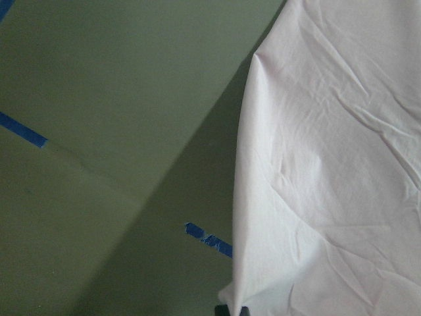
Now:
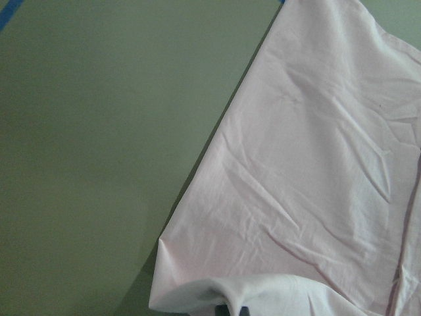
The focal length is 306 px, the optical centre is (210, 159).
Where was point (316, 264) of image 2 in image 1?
[381, 131]
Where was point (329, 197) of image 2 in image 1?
[402, 68]
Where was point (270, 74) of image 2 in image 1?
out of view
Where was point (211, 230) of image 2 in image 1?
[281, 86]
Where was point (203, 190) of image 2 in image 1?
[277, 47]
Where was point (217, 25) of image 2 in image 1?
out of view
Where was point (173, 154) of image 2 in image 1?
[250, 7]
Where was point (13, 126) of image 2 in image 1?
out of view
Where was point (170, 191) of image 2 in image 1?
[244, 44]
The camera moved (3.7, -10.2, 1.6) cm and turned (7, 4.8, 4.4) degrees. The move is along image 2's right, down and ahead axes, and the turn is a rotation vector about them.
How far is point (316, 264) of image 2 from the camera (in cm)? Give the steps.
Same point in image 1: (381, 131)
Lens distortion: small
Without the rotation = (381, 131) rotated by (-7, -4.8, -4.4) degrees = (347, 157)
Shift in y = 157 − 264 = -107 px
Pixels from centre = 157 − 159 = -2 px
Depth = (focal length × move down − pixels from centre × move ahead) / shift = (306 × (-10.2) − (-2) × 1.6) / (-107) = (-3121.2 − (-3.2)) / (-107) = -3118 / (-107) = 29.1 cm
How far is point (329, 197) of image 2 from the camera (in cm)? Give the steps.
Same point in image 1: (402, 68)
Lens distortion: small
Without the rotation = (402, 68) rotated by (-7, -4.8, -4.4) degrees = (358, 98)
Shift in y = 98 − 197 = -99 px
Pixels from centre = 98 − 159 = -61 px
Depth = (focal length × move down − pixels from centre × move ahead) / shift = (306 × (-10.2) − (-61) × 1.6) / (-99) = (-3121.2 − (-97.6)) / (-99) = -3023.6 / (-99) = 30.5 cm
